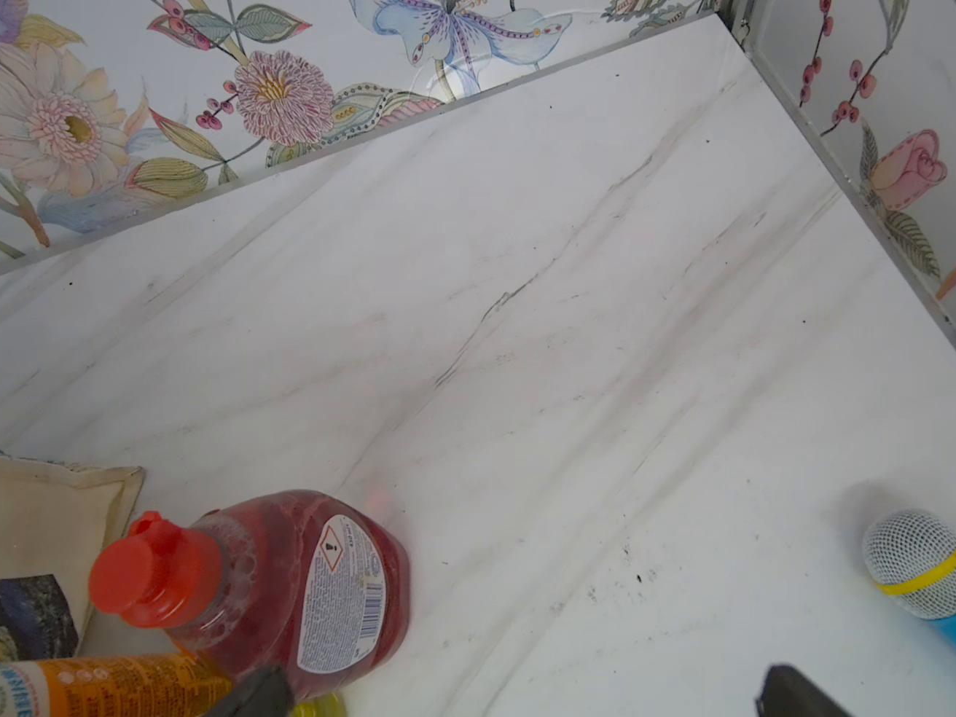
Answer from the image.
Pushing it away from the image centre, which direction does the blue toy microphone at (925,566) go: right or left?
right
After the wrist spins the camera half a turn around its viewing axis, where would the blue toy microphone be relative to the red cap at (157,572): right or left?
left
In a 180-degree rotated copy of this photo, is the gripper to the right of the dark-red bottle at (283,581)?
no
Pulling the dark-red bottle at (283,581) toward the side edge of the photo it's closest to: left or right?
left
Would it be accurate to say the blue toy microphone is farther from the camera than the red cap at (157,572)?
yes
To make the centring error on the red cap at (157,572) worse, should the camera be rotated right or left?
right
